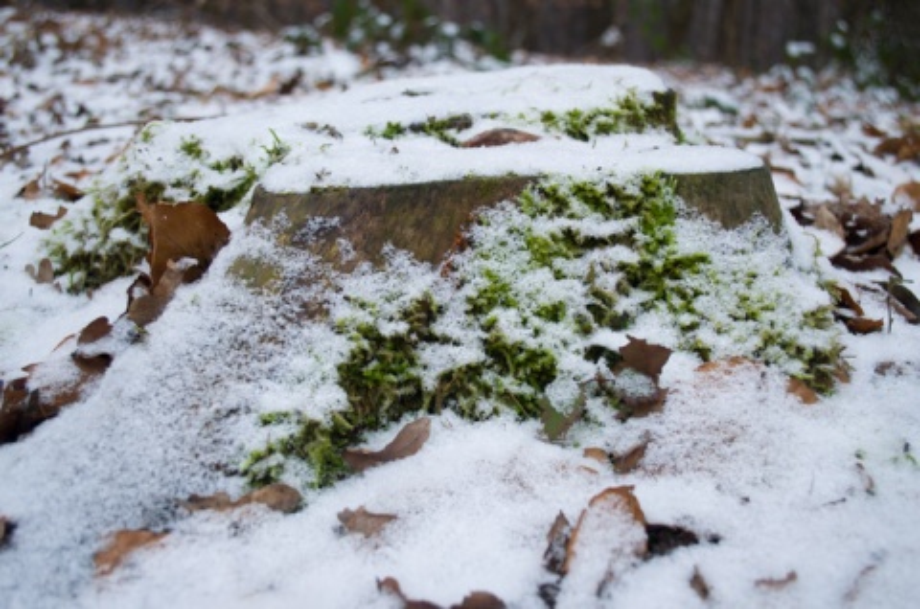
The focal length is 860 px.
How far away from the viewer does the mossy log seen at (455, 209) sit? [centimeters] Roughly is fine.
Answer:
Roughly 66 centimetres
Figure out whether the surface at (112, 278) or the surface at (468, 326) is nearer the camera.
Answer:
The surface at (468, 326)
How far does the surface at (345, 274) lie from the point of view of this shot? [centimeters] Roughly is fine.
Answer:
Roughly 64 centimetres
Need depth of the surface at (721, 234) from the camera. [centimeters] Roughly is fine.
Answer:
Roughly 70 centimetres
